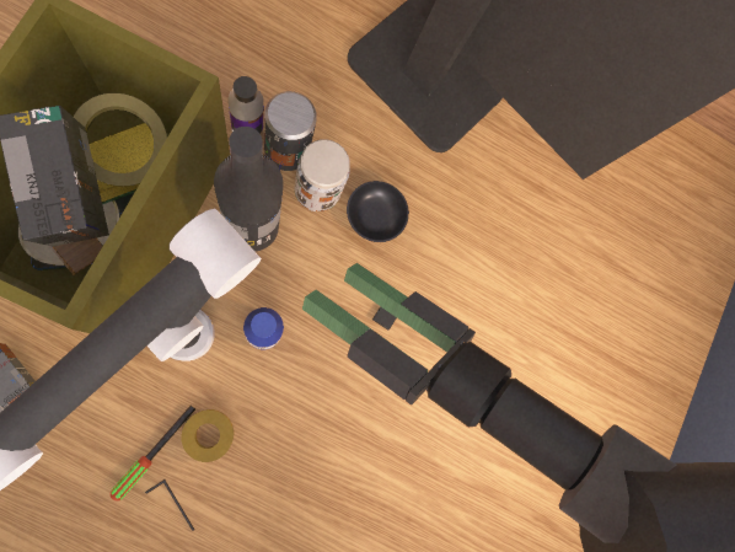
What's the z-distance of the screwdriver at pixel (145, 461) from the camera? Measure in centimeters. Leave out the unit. 71.0
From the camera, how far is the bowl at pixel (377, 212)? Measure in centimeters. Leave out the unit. 83.6
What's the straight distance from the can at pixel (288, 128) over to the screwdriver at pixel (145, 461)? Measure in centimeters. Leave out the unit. 46.1
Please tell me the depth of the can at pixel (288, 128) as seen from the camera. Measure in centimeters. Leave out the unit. 70.9
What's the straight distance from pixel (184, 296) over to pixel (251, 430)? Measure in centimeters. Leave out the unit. 33.0
